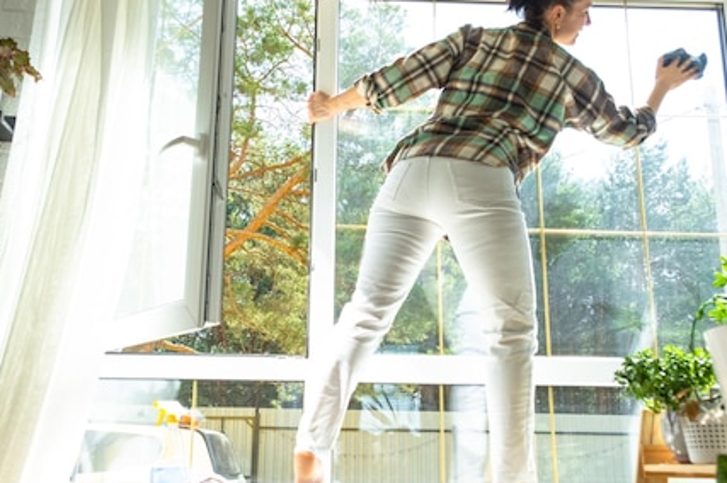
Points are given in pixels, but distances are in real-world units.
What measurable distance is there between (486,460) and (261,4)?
1489 mm

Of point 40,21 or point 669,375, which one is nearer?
point 669,375

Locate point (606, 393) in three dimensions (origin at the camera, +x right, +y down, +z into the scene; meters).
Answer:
(0.67, 0.42, 2.12)

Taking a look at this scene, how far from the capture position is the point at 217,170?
1.53 meters

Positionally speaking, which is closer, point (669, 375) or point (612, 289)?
point (669, 375)

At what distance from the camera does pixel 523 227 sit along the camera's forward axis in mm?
1830

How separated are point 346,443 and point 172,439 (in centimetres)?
45

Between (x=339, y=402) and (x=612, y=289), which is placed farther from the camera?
(x=612, y=289)

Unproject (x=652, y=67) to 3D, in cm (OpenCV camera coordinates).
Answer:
(88, -53, 240)

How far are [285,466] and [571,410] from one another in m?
0.79

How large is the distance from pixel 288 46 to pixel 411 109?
41 centimetres

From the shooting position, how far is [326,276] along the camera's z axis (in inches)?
84.4

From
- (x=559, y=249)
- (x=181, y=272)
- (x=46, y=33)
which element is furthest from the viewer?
(x=559, y=249)

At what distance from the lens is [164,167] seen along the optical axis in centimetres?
168

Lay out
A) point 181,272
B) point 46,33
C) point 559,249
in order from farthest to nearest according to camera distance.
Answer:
point 559,249, point 46,33, point 181,272

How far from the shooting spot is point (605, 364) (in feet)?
6.98

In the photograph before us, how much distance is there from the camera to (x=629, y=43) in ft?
7.97

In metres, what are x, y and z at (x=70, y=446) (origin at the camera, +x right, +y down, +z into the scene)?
(-0.60, 0.42, 1.55)

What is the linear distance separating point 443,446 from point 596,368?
19.0 inches

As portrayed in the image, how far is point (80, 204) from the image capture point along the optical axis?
63.3 inches

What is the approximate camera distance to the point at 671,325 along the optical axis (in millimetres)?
2189

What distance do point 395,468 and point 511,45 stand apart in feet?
3.67

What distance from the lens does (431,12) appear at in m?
2.43
